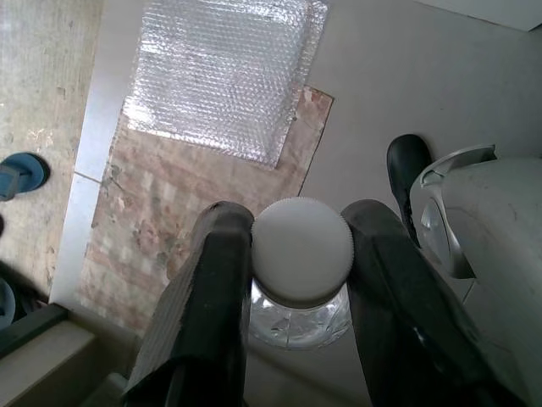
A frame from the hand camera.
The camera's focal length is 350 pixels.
- What's the depth to the spot at (x=110, y=15)?
a) 63.7cm
b) 31.8cm
- a
- I want to know how far the spot at (x=226, y=13) is from the spot at (x=235, y=88).
a) 3.1cm
b) 12.5cm
c) 6.2cm
- b
- Tell me the distance between the camera and the spot at (x=312, y=180).
a) 31.2cm
b) 63.3cm
c) 44.5cm
- b
- Please determine whether the spot at (x=219, y=175) is closer to the camera than the spot at (x=132, y=335).
a) No
b) Yes
- b
- Now find how far the spot at (x=110, y=15) is from the spot at (x=312, y=180).
a) 48.6cm
b) 27.9cm
- a
- Estimate depth: the spot at (x=137, y=51).
a) 167.9cm
b) 63.7cm
c) 103.4cm
- b
